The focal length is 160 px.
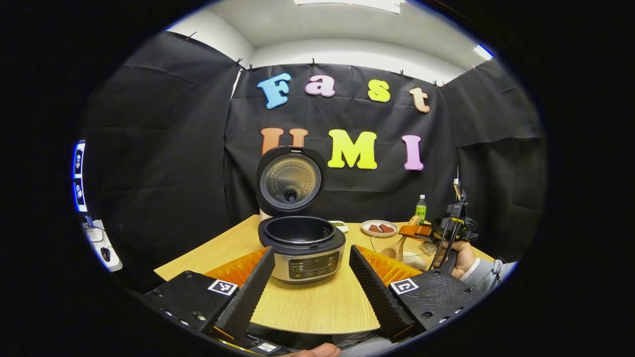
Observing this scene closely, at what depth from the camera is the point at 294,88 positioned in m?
1.04

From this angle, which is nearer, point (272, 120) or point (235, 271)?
point (235, 271)

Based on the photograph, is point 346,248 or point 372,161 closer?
point 346,248

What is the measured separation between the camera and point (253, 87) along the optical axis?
1026 millimetres

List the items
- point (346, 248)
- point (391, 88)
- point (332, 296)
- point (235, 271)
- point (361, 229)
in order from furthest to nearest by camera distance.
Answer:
point (391, 88), point (361, 229), point (346, 248), point (332, 296), point (235, 271)

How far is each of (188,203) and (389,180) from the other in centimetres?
129.8

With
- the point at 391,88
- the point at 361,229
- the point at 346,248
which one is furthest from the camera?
the point at 391,88

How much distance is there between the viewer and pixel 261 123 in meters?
1.04

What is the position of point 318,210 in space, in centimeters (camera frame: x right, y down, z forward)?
(1.5, 22.5, 102.2)

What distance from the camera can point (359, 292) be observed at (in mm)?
295

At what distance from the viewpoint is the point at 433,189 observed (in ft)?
2.86

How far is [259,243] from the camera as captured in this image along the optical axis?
0.56 meters

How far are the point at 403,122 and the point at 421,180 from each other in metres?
0.48

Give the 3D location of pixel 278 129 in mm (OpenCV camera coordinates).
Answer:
(-265, -412, 1051)

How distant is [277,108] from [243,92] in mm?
370

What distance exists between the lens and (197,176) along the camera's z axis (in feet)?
2.63

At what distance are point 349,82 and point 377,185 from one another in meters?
0.93

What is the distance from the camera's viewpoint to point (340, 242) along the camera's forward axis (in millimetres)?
363

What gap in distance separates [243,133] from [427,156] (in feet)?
4.37

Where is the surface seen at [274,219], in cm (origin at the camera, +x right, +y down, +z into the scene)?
(-12.9, 13.9, 47.0)

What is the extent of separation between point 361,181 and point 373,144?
0.29 meters

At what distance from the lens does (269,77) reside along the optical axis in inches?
40.23

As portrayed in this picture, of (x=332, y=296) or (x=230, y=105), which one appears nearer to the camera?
(x=332, y=296)
